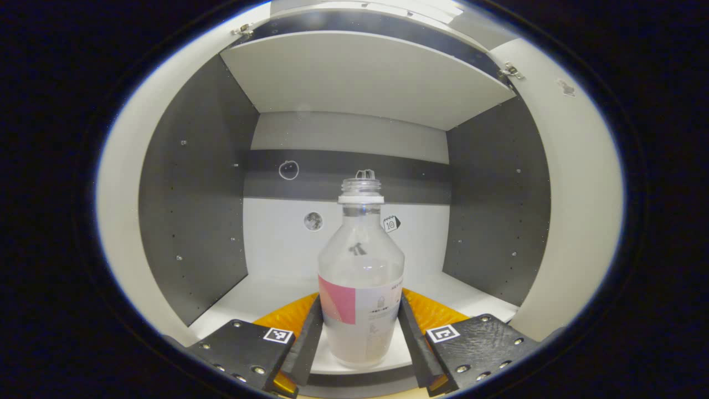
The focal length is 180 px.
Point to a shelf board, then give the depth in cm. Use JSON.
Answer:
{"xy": [360, 77], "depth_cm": 23.6}

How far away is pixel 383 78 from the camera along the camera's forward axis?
237 millimetres

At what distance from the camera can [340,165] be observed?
14.25 inches

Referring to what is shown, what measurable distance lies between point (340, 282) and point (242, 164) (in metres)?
0.340

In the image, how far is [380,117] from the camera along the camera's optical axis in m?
0.383

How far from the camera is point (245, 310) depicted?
0.648ft

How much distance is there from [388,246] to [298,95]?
14.03 inches

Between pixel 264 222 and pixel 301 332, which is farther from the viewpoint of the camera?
pixel 264 222

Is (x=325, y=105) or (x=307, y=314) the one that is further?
(x=325, y=105)

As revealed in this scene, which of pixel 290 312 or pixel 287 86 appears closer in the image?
pixel 290 312

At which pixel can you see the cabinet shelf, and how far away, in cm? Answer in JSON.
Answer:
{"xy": [260, 293], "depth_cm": 26.8}

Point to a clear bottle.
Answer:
(360, 276)

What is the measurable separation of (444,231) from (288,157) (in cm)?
42.6

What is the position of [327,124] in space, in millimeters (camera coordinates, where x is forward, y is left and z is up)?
(359, 62, 197)

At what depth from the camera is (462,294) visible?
0.282 meters

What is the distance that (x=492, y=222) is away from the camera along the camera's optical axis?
277 millimetres

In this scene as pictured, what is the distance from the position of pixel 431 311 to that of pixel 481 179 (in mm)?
345

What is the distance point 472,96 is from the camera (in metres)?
0.235

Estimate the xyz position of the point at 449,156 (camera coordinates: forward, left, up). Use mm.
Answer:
(420, -257, 142)

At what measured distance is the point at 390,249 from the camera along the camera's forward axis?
0.108m
